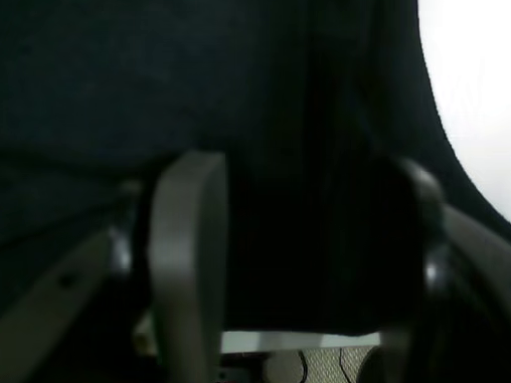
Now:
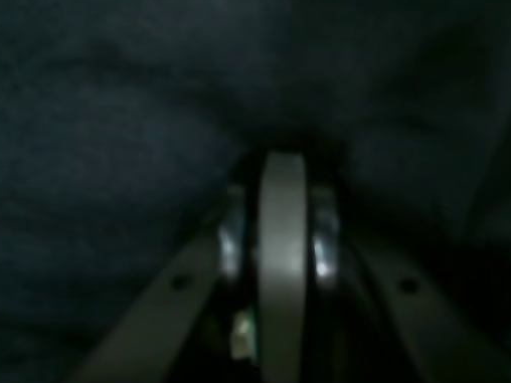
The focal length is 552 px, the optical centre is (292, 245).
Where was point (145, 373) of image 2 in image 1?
on the gripper
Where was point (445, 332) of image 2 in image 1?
on the gripper
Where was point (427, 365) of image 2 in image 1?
on the gripper
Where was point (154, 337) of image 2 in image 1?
on the gripper
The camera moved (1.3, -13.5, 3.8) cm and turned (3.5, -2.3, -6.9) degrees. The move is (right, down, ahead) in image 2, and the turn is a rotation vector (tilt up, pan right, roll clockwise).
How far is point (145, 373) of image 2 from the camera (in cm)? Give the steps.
Match in image 1: it moves with the camera, so can't triangulate
Depth by eye ~ 6.8 cm
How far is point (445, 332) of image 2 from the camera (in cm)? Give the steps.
Match in image 1: it moves with the camera, so can't triangulate
Depth by eye ~ 7.5 cm
